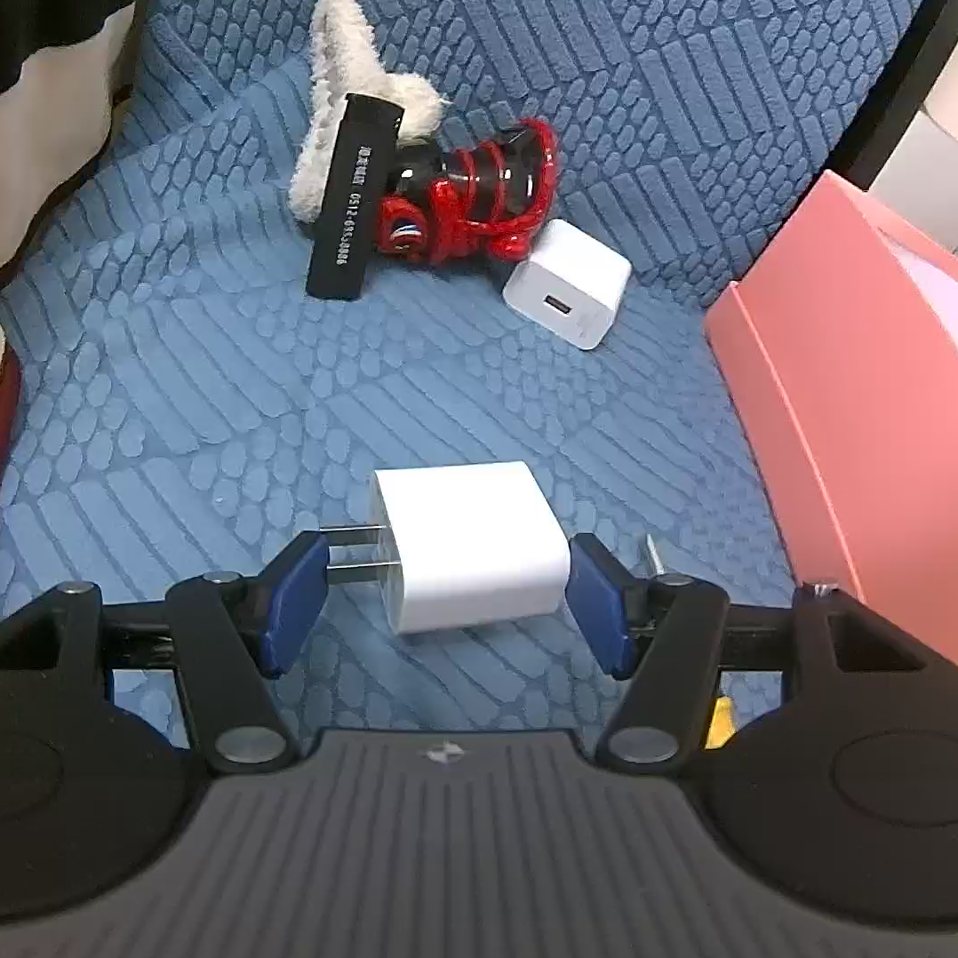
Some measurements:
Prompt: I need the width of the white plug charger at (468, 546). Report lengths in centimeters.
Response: 4.2 cm.

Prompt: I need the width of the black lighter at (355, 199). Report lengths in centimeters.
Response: 2.3 cm.

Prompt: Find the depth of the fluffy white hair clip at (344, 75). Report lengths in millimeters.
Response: 270 mm.

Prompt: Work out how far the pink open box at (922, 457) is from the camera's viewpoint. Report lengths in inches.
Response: 8.5 in.

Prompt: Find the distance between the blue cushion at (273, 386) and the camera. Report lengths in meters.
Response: 0.234 m.

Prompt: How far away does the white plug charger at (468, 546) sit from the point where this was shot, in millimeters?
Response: 150 mm.

